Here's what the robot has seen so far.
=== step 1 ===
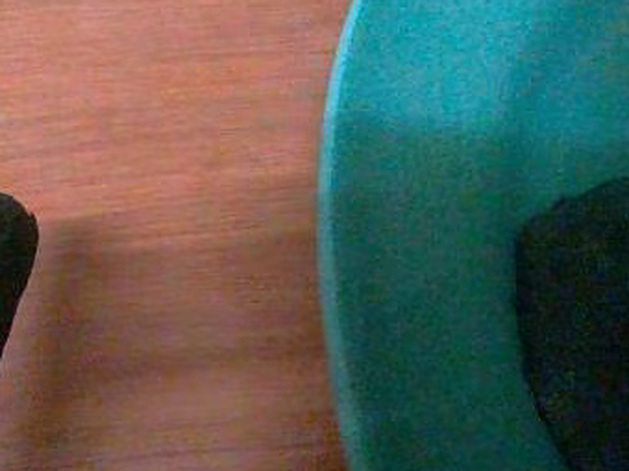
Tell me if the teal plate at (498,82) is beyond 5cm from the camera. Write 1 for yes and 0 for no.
1
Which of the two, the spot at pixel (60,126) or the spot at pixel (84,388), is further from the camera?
spot at pixel (60,126)
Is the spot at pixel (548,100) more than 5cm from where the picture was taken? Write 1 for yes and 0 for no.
1
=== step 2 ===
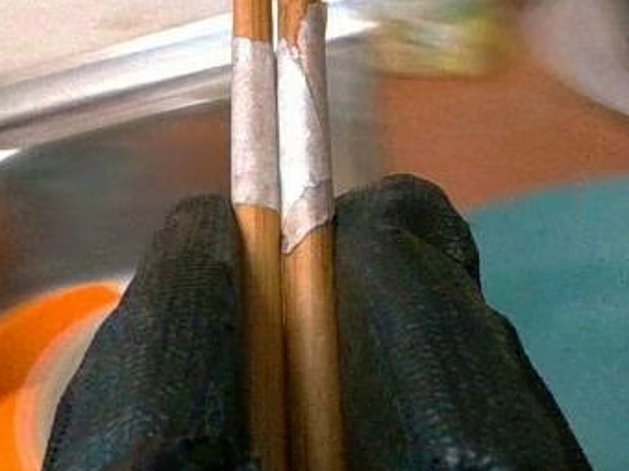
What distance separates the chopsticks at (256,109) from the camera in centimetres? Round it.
10
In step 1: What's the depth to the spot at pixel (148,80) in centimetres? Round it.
14
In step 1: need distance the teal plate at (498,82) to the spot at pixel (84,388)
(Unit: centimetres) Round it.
8
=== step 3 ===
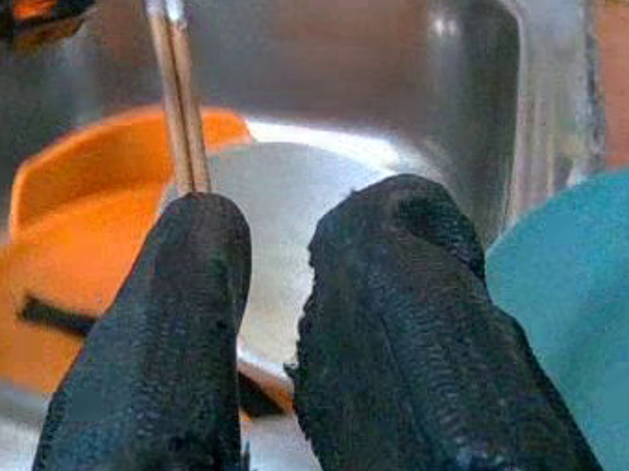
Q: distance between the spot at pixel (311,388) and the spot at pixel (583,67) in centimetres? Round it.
31
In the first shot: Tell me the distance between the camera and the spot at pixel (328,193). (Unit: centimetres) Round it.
9
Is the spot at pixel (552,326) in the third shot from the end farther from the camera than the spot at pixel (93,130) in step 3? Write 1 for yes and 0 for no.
0
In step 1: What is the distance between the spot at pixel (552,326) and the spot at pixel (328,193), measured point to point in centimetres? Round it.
3
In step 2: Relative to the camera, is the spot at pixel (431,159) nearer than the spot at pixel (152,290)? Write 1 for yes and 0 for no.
0
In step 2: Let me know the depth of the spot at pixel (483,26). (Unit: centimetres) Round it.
43
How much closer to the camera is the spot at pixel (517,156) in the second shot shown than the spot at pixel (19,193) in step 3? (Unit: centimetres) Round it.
6
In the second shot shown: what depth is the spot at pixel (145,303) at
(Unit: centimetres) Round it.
7
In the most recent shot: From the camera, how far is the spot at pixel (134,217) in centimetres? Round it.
43
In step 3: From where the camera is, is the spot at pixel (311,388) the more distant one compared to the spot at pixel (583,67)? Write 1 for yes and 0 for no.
0
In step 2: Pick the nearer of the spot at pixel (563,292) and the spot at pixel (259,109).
spot at pixel (259,109)
